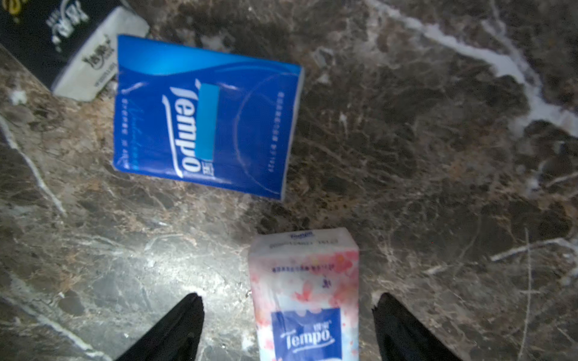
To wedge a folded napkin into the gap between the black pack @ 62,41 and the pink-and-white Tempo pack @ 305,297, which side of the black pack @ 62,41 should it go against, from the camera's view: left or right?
Right.
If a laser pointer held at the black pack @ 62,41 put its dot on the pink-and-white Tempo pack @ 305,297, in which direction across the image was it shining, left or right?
Right.
